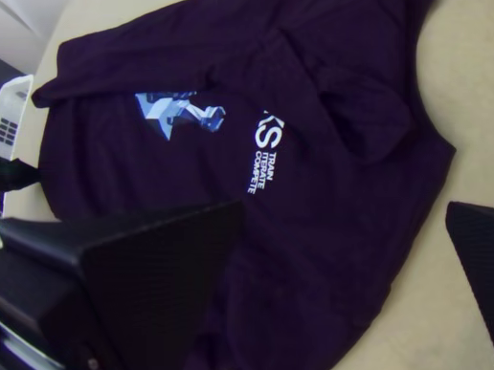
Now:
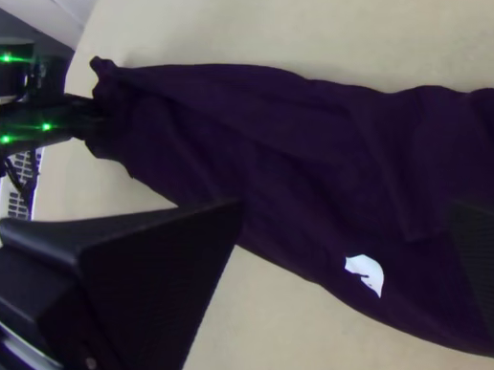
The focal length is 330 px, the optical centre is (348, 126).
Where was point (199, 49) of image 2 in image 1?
[142, 6]
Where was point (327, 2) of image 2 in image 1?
out of view
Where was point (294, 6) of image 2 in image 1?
out of view
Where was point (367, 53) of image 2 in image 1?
out of view
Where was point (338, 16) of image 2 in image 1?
out of view
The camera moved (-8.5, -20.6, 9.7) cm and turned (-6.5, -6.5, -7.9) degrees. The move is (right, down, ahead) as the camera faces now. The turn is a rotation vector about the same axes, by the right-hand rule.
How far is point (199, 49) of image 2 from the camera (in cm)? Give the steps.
Match in image 1: (142, 6)
Lens distortion: too large to triangulate
Depth ≈ 35.8 cm
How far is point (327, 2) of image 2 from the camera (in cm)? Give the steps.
Match in image 1: out of view, so can't triangulate
Depth ≈ 32.1 cm
